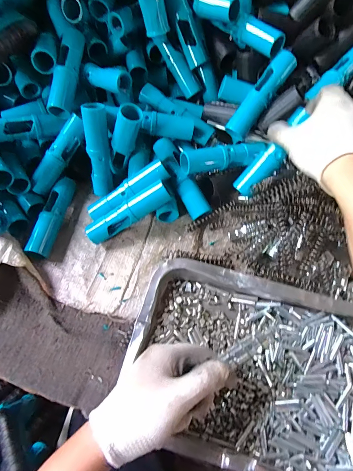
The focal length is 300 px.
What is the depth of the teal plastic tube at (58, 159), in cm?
40.8
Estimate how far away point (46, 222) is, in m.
0.395
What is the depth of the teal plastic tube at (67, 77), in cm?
39.7
